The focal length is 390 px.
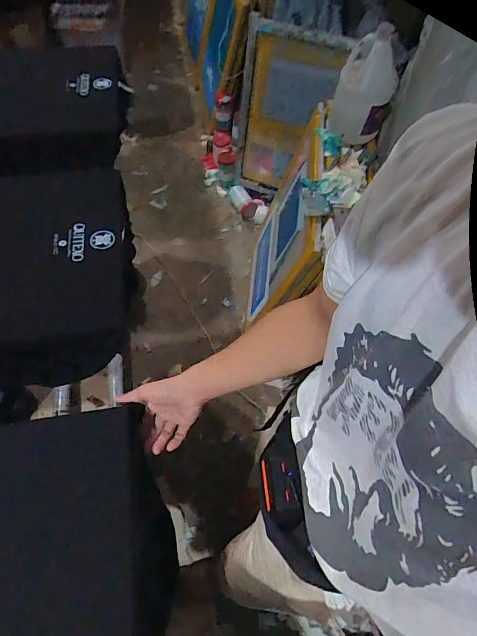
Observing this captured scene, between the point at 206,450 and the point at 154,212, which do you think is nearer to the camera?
the point at 206,450

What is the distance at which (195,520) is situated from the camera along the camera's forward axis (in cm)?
131.7

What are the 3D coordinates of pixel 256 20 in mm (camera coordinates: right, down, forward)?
(99, -1685, 2188)

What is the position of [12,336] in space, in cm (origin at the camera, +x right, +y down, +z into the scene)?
(-62.1, 5.1, 106.1)

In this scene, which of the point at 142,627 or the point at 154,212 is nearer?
the point at 142,627

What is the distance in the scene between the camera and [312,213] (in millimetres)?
1023

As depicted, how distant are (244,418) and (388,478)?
4.213ft

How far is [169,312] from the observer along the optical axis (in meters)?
1.719

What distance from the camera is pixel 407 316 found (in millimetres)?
294

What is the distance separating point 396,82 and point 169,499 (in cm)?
145.4

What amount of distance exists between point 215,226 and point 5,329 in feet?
4.503

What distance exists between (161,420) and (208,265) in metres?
1.386

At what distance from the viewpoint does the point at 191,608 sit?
1185 millimetres

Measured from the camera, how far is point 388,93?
1078 millimetres

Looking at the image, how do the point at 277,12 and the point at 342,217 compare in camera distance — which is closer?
the point at 342,217

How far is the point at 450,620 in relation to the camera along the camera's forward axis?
0.814 ft

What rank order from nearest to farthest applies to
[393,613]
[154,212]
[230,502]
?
[393,613] < [230,502] < [154,212]

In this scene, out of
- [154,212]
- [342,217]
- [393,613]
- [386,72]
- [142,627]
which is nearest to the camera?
[393,613]

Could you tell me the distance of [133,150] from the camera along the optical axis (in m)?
2.271

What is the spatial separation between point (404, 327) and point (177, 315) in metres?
1.495

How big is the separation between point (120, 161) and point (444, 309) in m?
2.313

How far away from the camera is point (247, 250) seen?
209.4 centimetres

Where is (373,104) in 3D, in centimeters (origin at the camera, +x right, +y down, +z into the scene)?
(38.6, -60.9, 110.3)
